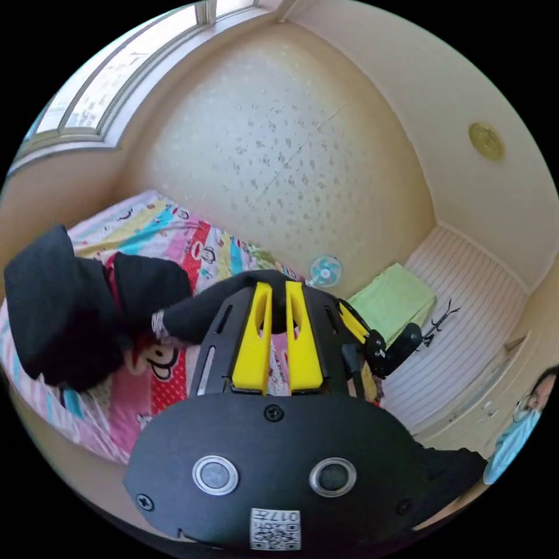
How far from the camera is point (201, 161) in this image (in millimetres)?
1091

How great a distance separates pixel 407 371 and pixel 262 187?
3.030m

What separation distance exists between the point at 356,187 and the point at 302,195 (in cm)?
67.6

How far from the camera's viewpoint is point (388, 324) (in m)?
1.980

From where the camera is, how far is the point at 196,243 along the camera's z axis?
0.992 metres

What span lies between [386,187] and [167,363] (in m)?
2.549

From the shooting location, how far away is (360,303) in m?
2.397

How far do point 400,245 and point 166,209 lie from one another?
307.2cm

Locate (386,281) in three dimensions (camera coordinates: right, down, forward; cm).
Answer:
(165.9, -5.0, 230.1)

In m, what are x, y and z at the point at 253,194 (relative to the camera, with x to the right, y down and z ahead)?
(-0.271, -0.849, 1.395)

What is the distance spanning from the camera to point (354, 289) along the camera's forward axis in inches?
96.20

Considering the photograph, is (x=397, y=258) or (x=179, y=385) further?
(x=397, y=258)

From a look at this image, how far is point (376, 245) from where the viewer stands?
2.096 m

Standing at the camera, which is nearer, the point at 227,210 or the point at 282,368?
the point at 282,368

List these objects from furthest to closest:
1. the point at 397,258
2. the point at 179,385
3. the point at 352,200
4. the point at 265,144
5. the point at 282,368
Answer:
the point at 397,258 > the point at 352,200 > the point at 265,144 > the point at 282,368 > the point at 179,385

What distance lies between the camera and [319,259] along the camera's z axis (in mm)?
1746

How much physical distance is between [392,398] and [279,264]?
2.578m

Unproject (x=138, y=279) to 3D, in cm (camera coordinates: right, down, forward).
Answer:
(-42.8, -1.5, 37.7)

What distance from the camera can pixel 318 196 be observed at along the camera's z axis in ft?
5.093

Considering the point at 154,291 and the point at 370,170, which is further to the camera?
the point at 370,170

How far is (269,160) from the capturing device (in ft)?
4.092

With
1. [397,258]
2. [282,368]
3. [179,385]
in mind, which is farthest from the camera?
[397,258]

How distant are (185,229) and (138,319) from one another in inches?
35.00
